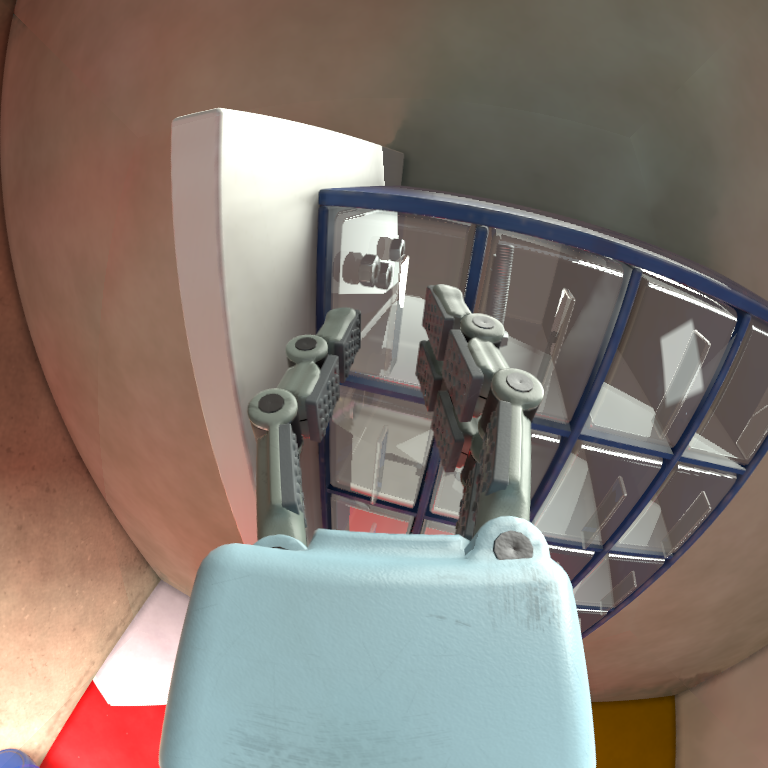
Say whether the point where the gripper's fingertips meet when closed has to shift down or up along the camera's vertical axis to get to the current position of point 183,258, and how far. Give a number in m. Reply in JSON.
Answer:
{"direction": "up", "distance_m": 0.025}

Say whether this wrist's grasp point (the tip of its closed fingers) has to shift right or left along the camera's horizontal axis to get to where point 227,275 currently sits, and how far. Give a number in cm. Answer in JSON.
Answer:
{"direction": "left", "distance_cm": 5.3}

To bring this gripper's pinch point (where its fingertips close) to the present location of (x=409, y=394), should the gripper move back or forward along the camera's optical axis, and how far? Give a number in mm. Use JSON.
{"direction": "forward", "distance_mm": 51}

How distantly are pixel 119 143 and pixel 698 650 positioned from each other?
1.740 meters

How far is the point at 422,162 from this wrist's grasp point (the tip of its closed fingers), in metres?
0.220

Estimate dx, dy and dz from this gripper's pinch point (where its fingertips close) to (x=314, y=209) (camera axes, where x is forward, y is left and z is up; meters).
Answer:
(0.007, 0.035, 0.063)

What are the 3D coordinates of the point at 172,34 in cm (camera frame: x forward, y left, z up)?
(23.3, 25.0, 41.3)

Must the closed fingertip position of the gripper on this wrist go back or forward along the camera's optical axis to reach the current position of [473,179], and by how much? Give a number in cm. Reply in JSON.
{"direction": "forward", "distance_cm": 12.6}

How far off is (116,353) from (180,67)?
1.567 ft

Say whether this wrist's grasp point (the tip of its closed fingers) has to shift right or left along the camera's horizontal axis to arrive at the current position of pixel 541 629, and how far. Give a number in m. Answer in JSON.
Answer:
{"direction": "right", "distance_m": 0.021}

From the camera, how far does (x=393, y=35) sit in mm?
214

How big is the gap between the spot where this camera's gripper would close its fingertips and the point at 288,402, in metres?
0.058

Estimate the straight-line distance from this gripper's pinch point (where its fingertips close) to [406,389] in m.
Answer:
0.059

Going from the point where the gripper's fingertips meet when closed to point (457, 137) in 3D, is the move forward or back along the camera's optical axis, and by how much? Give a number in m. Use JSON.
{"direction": "forward", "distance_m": 0.110}

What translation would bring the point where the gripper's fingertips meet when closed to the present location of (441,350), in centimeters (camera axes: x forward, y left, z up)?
(-1.9, -1.7, -0.6)

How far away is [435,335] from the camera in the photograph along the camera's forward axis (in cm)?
12.9

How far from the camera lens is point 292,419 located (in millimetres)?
100

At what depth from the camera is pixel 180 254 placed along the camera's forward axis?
0.104m

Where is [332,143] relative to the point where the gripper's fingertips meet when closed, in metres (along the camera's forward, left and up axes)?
(0.003, 0.027, 0.098)

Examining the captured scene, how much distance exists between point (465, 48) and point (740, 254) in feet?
1.037
